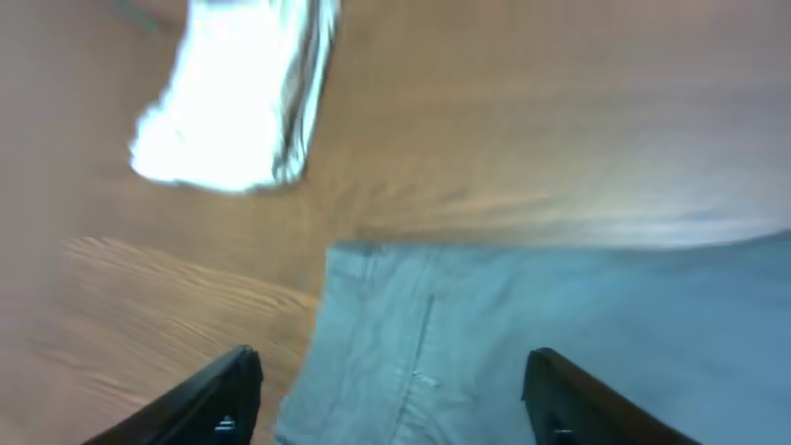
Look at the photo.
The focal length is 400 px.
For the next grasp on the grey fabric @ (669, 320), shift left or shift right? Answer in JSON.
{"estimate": "right"}
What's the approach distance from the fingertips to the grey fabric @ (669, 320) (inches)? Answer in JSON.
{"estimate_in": 5.7}
